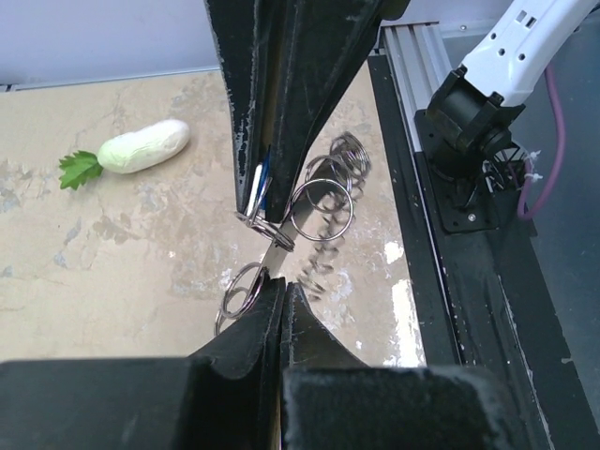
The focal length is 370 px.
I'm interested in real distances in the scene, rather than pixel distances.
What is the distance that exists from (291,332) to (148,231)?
0.45m

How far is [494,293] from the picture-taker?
42.2 centimetres

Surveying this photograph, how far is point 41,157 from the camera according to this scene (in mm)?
558

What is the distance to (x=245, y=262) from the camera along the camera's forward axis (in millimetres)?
464

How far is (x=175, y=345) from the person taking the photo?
424mm

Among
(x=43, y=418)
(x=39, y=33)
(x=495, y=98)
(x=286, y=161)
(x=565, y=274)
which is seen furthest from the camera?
(x=39, y=33)

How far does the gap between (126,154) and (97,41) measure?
0.906 ft

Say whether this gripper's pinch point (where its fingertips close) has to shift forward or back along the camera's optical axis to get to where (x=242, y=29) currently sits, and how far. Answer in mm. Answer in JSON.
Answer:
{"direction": "back", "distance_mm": 64}

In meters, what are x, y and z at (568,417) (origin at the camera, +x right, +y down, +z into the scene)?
(0.263, 0.190, 0.362)

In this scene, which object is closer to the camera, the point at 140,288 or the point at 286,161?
the point at 286,161

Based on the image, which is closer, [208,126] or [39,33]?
[208,126]

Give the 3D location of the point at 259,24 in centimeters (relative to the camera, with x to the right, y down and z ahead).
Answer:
(-1.1, -4.6, 8.3)

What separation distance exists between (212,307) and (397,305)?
22.2cm

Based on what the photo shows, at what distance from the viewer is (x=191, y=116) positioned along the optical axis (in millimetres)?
576

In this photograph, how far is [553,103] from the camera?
353 millimetres

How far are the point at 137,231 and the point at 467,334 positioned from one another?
1.423 feet

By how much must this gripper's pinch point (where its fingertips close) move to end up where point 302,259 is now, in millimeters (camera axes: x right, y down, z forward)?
(4, 15, 313)

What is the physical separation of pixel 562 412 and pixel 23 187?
741 mm

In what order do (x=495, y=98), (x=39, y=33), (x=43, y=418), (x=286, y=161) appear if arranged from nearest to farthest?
(x=43, y=418) < (x=286, y=161) < (x=495, y=98) < (x=39, y=33)

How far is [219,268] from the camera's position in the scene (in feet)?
1.52

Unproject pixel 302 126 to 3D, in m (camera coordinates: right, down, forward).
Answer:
(-0.001, -0.027, 0.098)

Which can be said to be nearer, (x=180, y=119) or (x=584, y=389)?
(x=584, y=389)

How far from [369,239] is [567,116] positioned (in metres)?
0.35

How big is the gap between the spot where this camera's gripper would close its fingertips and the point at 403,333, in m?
0.31

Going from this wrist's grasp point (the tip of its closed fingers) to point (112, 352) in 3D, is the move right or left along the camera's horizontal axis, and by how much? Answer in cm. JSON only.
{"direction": "left", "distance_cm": 21.8}

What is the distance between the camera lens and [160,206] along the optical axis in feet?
1.66

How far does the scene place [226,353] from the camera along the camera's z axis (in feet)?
0.25
